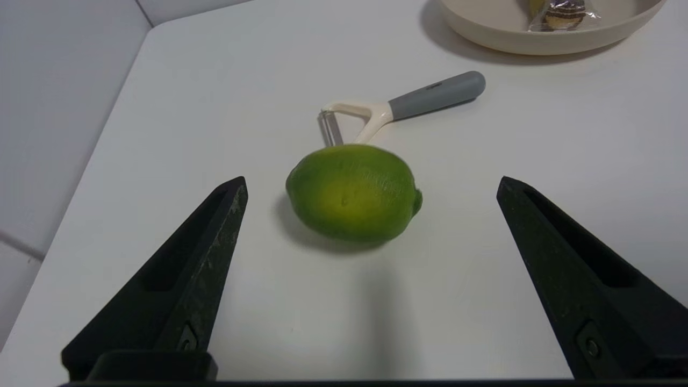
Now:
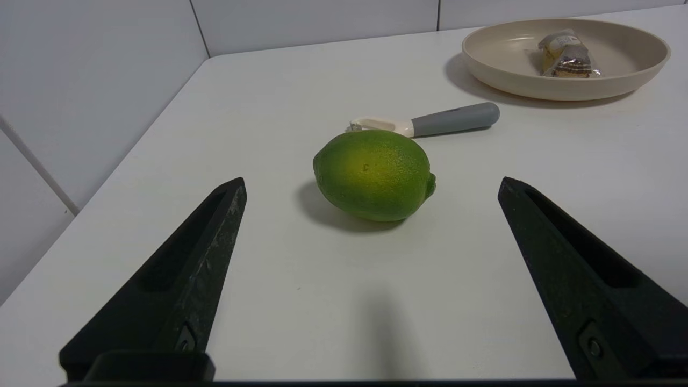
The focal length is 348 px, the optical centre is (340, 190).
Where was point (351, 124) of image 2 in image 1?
[323, 111]
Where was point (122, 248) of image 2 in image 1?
[101, 298]
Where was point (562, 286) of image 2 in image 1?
on the gripper
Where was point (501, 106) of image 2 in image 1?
[486, 70]
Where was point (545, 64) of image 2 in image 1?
[532, 5]
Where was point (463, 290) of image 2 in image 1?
[459, 313]
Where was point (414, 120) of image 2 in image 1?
[391, 102]
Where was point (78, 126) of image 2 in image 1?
[15, 161]
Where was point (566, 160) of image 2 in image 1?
[558, 135]
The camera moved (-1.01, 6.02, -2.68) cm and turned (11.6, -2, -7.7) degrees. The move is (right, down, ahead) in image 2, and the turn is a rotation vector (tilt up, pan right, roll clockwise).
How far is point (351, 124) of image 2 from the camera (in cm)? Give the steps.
Same point in image 1: (323, 111)
Lens distortion: small
Without the rotation = (323, 111) rotated by (-11.6, 2, 7.7) degrees = (341, 182)
Parallax in y = 182 - 124 = 58 px
Pixels from centre = 182 - 190 = -8 px
Depth = (focal length * move down - pixels from centre * move ahead) / parallax = (348 * 6.02 - (-8) * (-2.68)) / 58 = (2094.96 - 21.44) / 58 = 2073.52 / 58 = 35.8 cm
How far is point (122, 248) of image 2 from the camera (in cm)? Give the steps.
Same point in image 1: (101, 298)
Lens distortion: small
Without the rotation = (101, 298) rotated by (-11.6, 2, 7.7) degrees = (83, 342)
Parallax in y = 342 - 248 = 94 px
Pixels from centre = 342 - 190 = 152 px
Depth = (focal length * move down - pixels from centre * move ahead) / parallax = (348 * 6.02 - 152 * (-2.68)) / 94 = (2094.96 - (-407.36)) / 94 = 2502.32 / 94 = 26.6 cm
